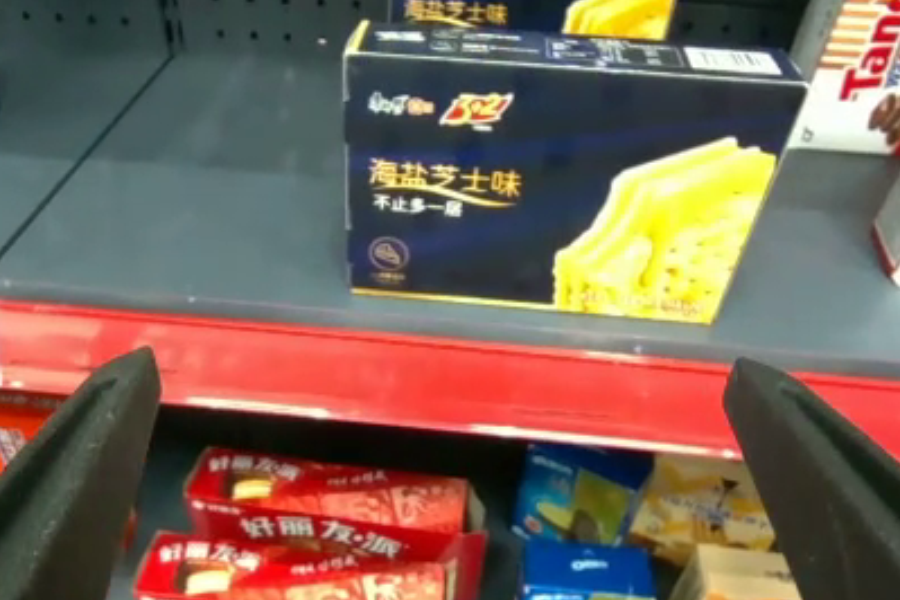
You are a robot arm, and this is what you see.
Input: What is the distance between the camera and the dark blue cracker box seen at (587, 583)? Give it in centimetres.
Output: Around 46.9 centimetres.
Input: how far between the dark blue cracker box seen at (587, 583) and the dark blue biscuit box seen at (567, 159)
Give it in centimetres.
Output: I get 30.7 centimetres.
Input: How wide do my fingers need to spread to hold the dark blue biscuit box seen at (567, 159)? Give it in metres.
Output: Looks like 0.091 metres.
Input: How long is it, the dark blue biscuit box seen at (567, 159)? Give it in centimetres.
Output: close to 13.7 centimetres
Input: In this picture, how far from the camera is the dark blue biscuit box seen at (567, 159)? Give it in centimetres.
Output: It's 24.0 centimetres away.
